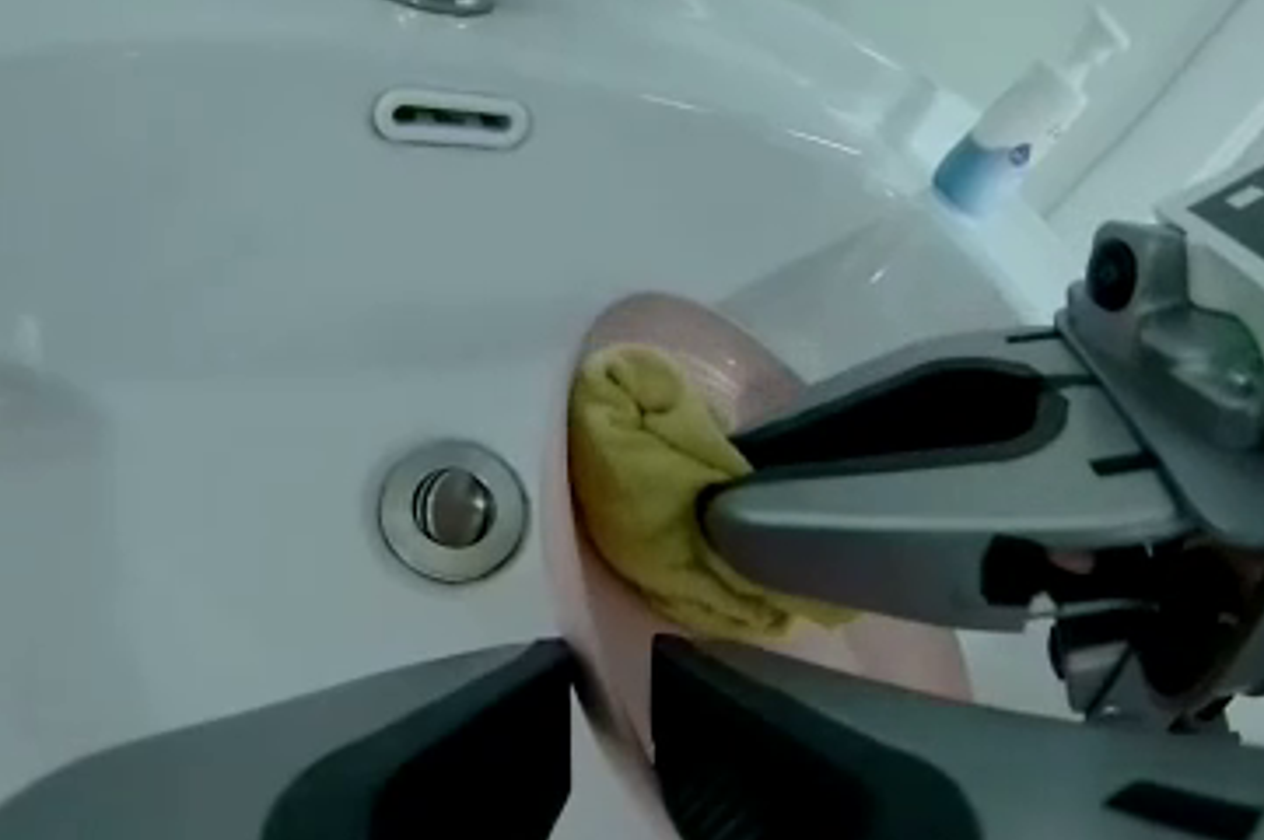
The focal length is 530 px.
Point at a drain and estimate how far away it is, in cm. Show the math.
Pixel: (449, 505)
Edges: (453, 442), (453, 582)
Size in pixels = 582 - 442 = 140 px
Actual size ≈ 6.1 cm
Depth = focal length × actual size / size in pixels = 530 × 6.1 / 140 = 23.1 cm
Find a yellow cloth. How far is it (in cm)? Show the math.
Pixel: (646, 435)
Edges: (609, 561), (752, 466)
Size in pixels = √((752 - 609)² + (561 - 466)²) = 172 px
Actual size ≈ 4.5 cm
Depth = focal length × actual size / size in pixels = 530 × 4.5 / 172 = 13.9 cm
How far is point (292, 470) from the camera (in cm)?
19.6
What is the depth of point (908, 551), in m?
0.094
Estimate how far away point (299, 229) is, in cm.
17.2
